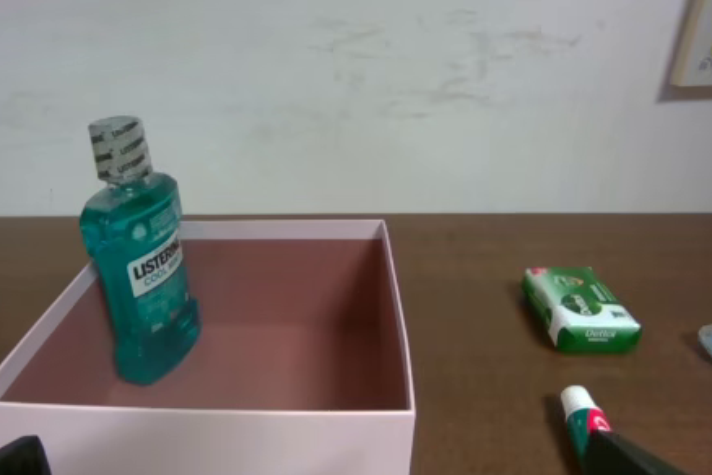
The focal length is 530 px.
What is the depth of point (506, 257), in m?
0.524
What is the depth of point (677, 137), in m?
0.572
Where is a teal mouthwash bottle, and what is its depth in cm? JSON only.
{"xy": [132, 213], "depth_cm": 31.3}
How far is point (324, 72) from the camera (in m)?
0.561
